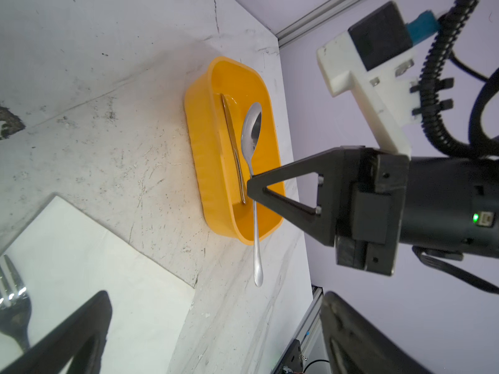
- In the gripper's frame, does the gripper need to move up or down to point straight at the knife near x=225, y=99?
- Up.
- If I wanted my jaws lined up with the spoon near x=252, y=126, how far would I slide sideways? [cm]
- 3.2 cm to the right.
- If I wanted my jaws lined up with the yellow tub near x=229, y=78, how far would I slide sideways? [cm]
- 2.1 cm to the right.
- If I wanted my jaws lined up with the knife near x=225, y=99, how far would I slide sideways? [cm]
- 1.6 cm to the right.
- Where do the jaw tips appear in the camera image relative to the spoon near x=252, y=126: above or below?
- Below.
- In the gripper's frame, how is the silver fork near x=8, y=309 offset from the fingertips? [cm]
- 15.5 cm to the left, then 6.1 cm down, then 4.2 cm forward.
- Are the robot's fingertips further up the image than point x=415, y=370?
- Yes.
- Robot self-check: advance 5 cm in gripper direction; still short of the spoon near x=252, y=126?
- Yes.
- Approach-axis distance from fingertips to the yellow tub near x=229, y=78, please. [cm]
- Around 30.7 cm.
